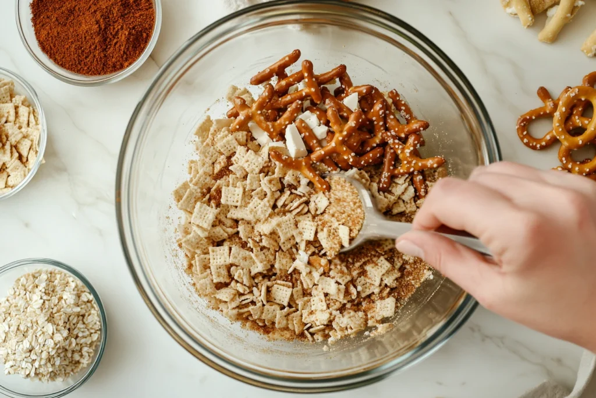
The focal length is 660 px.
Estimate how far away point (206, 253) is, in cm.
43.8
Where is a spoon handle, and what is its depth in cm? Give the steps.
Location: (406, 226)
Edge pixels: (369, 225), (488, 248)
Size in the image = √((488 - 369)² + (248 - 225)²) = 121 px
True size ≈ 7.3 cm
Depth = focal length × true size / size in the image = 660 × 7.3 / 121 = 39.8 cm
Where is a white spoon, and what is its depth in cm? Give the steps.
Location: (395, 228)
Edge pixels: (326, 175), (489, 253)
Size in the image = √((489 - 326)² + (253 - 175)²) = 181 px
True size ≈ 11.1 cm
Depth = focal length × true size / size in the image = 660 × 11.1 / 181 = 40.5 cm
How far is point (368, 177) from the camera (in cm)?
42.3
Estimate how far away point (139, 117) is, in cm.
43.6
